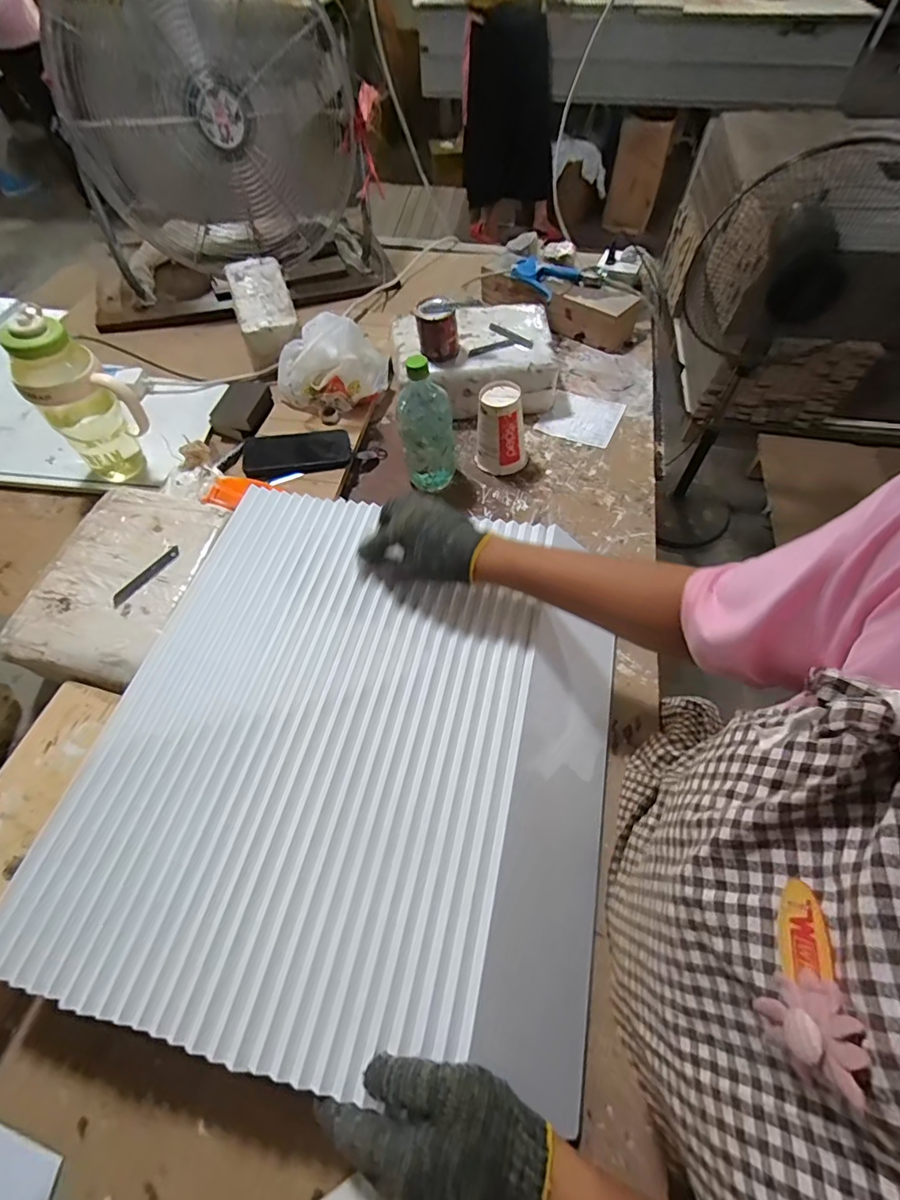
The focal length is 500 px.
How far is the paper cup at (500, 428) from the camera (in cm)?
78.6
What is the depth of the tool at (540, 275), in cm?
97.5
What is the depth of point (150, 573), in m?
0.62
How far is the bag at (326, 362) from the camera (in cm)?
86.6
